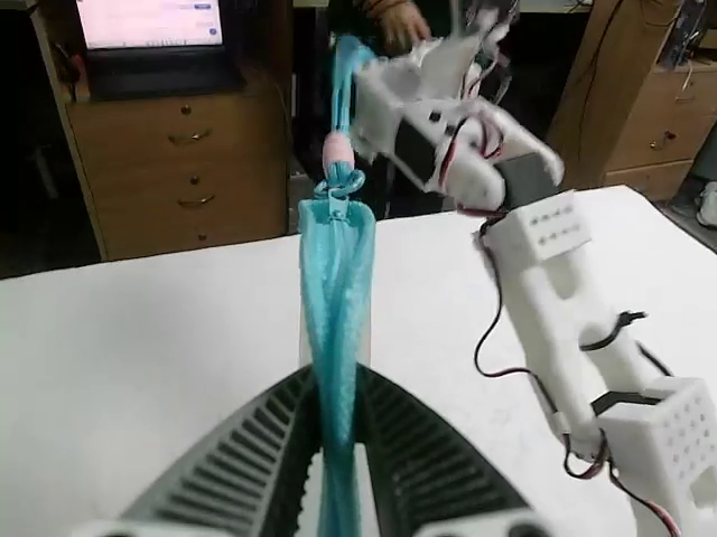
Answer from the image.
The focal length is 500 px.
Between pixel <484, 373> and pixel <165, 437>, the one lying at greater depth is pixel <484, 373>.
From the viewpoint of this photo, pixel <9, 487> is 37.6 centimetres away.
The camera depth at pixel <636, 56> is 156.5 centimetres.
The camera sees pixel <94, 470> at a depth of 39.3 centimetres.
Looking through the camera, pixel <94, 331> is about 49.6 centimetres away.
The distance from the camera to pixel <473, 280> is 60.3 centimetres.
The distance separating pixel <9, 487> and pixel <636, 56> is roughly 182.8 centimetres.
Pixel <165, 437> and pixel <94, 331> are 14.8 centimetres apart.
